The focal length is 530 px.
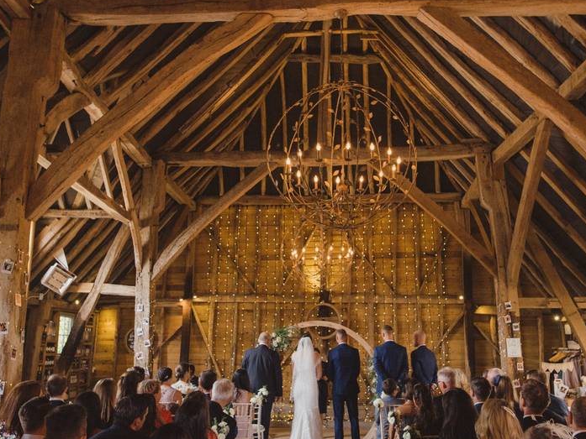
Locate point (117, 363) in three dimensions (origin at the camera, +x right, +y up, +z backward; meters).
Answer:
(-4.31, -3.54, -13.30)

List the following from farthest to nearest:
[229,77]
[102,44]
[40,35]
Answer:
[229,77] → [102,44] → [40,35]

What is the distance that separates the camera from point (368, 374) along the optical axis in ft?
38.9

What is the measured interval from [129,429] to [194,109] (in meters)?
7.99

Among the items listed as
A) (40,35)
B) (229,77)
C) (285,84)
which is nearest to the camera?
(40,35)

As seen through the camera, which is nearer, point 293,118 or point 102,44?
point 102,44

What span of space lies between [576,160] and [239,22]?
535 cm

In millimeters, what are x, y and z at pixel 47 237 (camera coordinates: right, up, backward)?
(-4296, -316, -9613)

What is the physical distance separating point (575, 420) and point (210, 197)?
1112 centimetres

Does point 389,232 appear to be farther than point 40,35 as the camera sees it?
Yes

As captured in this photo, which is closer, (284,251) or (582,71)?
(582,71)

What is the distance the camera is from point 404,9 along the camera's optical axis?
5.91m

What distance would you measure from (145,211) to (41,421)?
7331 mm

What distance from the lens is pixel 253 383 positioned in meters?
7.48

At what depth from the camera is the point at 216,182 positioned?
13466 mm

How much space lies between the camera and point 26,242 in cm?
552

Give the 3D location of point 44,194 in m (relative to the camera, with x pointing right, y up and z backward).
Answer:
(-2.52, 0.25, -5.60)

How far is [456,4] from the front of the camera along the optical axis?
19.0 feet

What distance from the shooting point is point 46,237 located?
9.61m

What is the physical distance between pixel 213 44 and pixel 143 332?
5249 millimetres

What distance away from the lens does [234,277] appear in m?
13.1

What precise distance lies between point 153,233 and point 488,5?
684cm

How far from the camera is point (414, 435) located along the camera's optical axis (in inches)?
157
